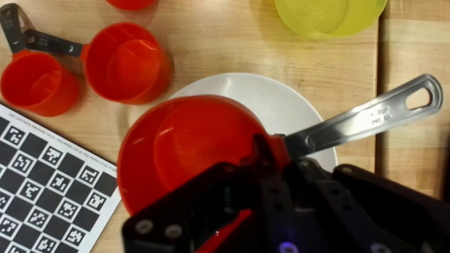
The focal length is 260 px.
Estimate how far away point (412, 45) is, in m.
0.319
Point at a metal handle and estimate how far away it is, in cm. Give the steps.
Pixel: (383, 113)
Endpoints: (358, 106), (372, 135)
Span in pixels = √((372 − 358)² + (135 − 106)²) = 32 px
Real span ≈ 1.9 cm
Depth = focal length × real span / span in pixels = 260 × 1.9 / 32 = 15.4 cm
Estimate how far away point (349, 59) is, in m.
0.309
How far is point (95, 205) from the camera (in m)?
0.268
